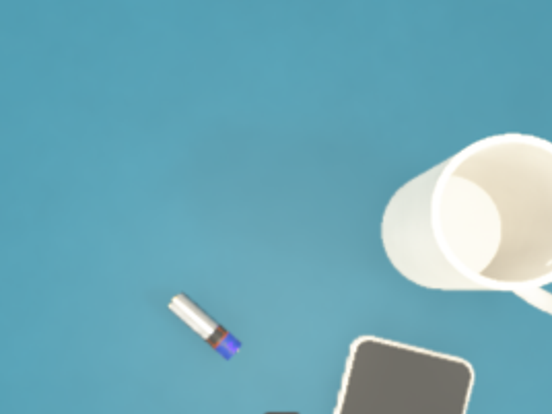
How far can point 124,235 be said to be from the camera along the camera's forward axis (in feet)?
1.198

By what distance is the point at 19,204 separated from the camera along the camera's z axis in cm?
36.1

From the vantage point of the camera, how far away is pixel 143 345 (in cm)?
35.6

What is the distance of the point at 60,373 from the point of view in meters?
0.349

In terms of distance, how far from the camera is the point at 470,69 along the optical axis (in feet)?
1.311

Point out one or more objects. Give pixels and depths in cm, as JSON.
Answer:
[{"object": "mug", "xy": [497, 223], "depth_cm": 38.3}, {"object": "battery", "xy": [204, 326], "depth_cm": 34.8}]

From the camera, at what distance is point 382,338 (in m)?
0.371
